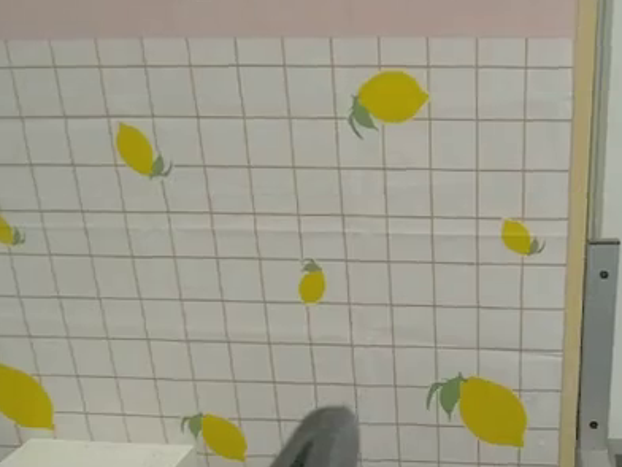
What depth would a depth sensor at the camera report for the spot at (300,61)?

84.9 cm.

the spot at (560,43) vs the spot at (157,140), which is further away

The spot at (157,140).

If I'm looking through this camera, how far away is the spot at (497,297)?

84.0 cm.

